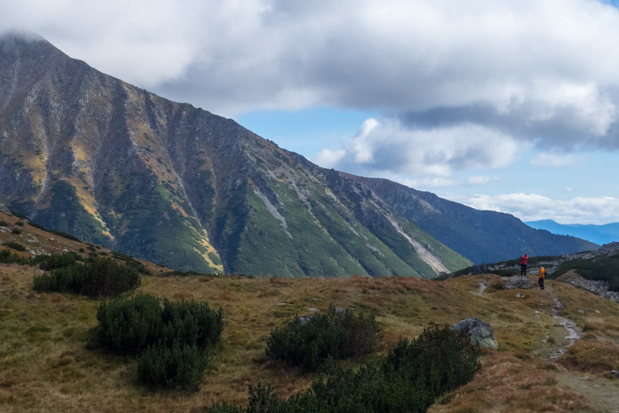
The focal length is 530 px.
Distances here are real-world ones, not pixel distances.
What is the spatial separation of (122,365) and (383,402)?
33.6 feet

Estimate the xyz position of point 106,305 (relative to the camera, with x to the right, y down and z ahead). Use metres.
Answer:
(-8.68, 4.31, 22.10)

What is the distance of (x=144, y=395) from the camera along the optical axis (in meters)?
18.1

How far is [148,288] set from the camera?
29925 millimetres

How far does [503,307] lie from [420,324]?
12655 mm

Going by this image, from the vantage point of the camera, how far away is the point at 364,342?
77.9 feet

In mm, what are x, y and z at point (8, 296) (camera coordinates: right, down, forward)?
(-13810, 4206, 23513)

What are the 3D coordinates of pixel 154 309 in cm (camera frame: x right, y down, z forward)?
(-659, 448, 2204)

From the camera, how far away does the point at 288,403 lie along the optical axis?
1560 centimetres

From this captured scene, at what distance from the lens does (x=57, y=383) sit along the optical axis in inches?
712

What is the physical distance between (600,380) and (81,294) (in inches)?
927

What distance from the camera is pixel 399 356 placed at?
71.3 ft

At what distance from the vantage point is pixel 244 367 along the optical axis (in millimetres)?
21277

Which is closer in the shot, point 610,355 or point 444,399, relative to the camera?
point 444,399

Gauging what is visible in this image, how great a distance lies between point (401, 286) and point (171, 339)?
63.9ft

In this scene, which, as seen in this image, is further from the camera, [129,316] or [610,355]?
[610,355]

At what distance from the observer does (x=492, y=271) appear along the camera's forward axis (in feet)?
262

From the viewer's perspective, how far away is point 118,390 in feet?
59.7

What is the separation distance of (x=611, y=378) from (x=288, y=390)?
1342 cm

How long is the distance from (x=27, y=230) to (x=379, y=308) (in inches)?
1885
